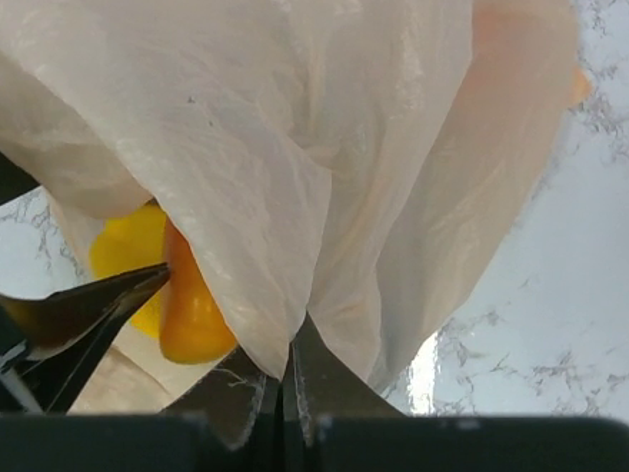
State how much farther from the camera the spot at (579, 32) is than the spot at (26, 339). In inches, please. Tell me briefly.

Roughly 7.4 inches.

State how much farther from the camera the spot at (32, 349) is than the spot at (126, 452). In inches, please. Tell me briefly.

Roughly 5.3 inches.

State how much farther from the camera the spot at (479, 232) is than the spot at (12, 421). In inches, please. Tell me briefly.

Roughly 11.9 inches.

What's the distance from my viewpoint to the spot at (571, 445)? In inches, please. Tell me briefly.

Approximately 1.3 inches.

What's the distance between the spot at (12, 421) and the spot at (26, 339)? In inches, please. Tell me briefly.

Close to 5.9 inches.

Between the spot at (479, 232) and the spot at (126, 452), how far is it? In inches, please. Tell me briefly.

Estimated: 12.7 inches.

